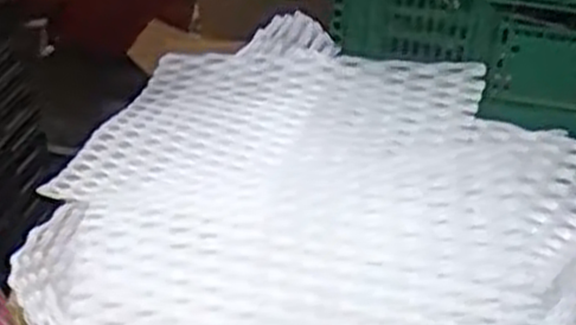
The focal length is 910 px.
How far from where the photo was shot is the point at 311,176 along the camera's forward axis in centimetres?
109.7

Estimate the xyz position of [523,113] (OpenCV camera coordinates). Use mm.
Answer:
(332, -69, 1286)

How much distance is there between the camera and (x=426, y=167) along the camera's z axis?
3.414 feet

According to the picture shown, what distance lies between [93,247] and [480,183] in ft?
1.453

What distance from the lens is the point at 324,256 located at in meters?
0.965

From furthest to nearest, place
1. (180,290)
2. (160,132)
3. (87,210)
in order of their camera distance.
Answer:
1. (160,132)
2. (87,210)
3. (180,290)

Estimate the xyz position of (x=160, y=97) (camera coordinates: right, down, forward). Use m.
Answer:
(-0.181, -0.091, 1.327)

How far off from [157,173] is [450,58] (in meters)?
0.445

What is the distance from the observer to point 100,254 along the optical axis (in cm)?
103.5

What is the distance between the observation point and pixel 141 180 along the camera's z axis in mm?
1143

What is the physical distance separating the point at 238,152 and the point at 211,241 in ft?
0.657

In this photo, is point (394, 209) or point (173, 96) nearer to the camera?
point (394, 209)

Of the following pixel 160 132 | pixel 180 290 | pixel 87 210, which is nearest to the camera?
pixel 180 290

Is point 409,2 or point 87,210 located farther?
point 409,2

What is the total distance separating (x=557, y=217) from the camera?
40.47 inches

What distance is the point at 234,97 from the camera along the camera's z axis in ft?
4.220

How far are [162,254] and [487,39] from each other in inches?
21.60

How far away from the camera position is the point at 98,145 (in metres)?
1.244

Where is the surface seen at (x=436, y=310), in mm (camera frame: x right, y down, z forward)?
(151, 149, 911)

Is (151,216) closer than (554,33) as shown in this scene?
Yes

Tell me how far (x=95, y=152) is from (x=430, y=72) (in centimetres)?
46.0

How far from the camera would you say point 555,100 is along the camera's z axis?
4.140 ft

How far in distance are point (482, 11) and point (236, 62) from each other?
1.164 feet
